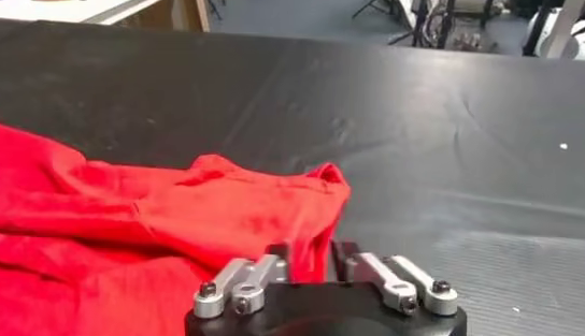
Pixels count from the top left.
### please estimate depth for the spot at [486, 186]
329 millimeters

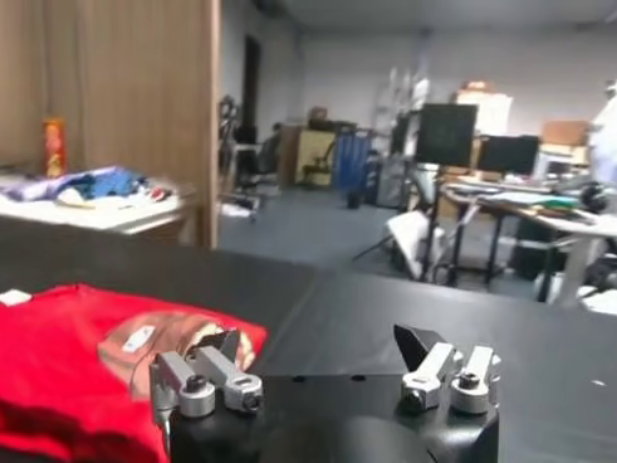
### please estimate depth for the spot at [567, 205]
1561 millimeters

